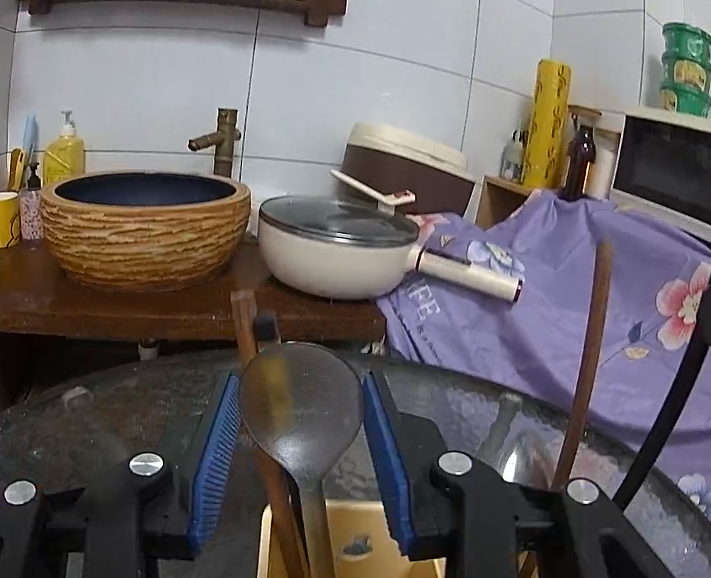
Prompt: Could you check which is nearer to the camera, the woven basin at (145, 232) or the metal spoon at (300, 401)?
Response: metal spoon

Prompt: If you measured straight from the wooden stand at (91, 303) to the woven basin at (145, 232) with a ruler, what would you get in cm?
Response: 14.3

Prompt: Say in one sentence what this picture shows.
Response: A gripper with blue pads is positioned around a spoon-shaped utensil above a dark round table, with a basin, a lidded pan and a purple floral cloth behind it.

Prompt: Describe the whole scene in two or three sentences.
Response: The view is of a tiled room with a wooden counter holding a textured round basin, a bronze-coloured tap and a pale lidded pan. On the right, a purple cloth with flowers is draped below a microwave with green tubs stacked on top. In front, a black gripper with blue pads is at a spoon-shaped utensil over a dark round table.

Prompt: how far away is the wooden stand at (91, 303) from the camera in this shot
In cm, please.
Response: 56.2

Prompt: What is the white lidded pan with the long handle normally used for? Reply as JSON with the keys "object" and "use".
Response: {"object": "white lidded pan", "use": "cooking food"}

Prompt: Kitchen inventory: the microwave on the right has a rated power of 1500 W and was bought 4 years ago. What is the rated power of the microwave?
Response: 1500 W

